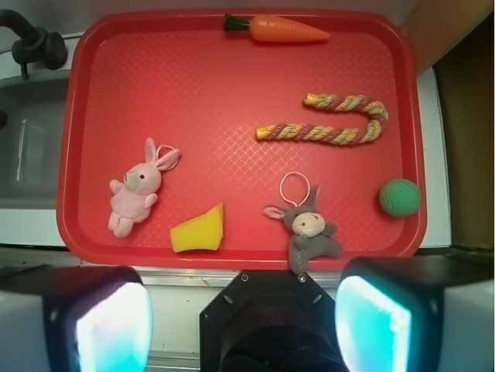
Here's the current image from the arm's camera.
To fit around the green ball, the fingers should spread 1.5 inches.
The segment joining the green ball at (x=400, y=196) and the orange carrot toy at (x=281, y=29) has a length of 8.9 inches.
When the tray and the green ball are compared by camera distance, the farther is the tray.
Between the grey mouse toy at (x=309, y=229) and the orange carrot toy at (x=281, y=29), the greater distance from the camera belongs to the orange carrot toy.
